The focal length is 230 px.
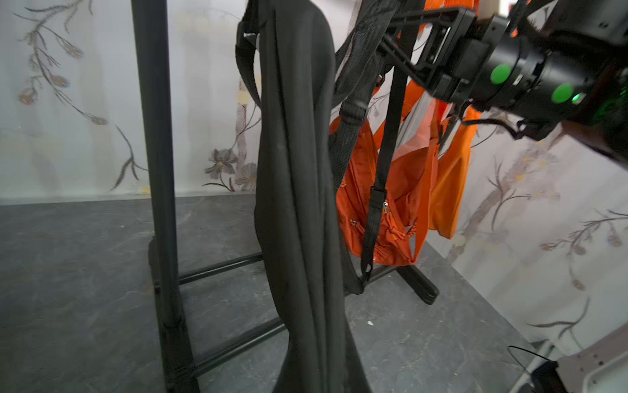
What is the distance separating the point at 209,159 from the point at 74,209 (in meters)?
0.299

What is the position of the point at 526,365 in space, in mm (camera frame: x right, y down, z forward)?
(503, 375, 529)

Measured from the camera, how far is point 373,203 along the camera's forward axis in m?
0.410

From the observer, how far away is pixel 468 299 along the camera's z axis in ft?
2.109

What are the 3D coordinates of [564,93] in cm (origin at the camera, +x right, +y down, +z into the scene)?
(21.7, -8.3, 18.8)

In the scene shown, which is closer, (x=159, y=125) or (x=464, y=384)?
(x=159, y=125)

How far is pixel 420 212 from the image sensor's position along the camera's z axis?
398 mm

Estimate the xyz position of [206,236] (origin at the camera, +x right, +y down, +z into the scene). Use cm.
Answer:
(-25.0, 8.7, 55.2)

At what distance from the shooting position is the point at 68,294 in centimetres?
38.8

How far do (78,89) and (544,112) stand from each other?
752mm

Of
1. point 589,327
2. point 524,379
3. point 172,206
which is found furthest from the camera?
point 589,327

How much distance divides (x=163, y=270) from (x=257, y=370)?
8.46 inches

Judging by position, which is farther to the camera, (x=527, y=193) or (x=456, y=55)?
(x=527, y=193)

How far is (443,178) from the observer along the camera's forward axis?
41.0 cm

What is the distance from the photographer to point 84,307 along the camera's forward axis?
1.247 ft

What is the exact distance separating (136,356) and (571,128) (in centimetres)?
59.8

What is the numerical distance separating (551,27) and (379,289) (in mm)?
534

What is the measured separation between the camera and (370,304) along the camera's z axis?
540 mm

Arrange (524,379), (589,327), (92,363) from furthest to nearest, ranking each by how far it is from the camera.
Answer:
(589,327), (524,379), (92,363)

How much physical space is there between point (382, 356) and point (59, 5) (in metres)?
0.832

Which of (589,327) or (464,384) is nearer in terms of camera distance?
(464,384)

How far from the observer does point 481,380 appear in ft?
1.556

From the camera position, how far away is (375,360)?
0.445 metres
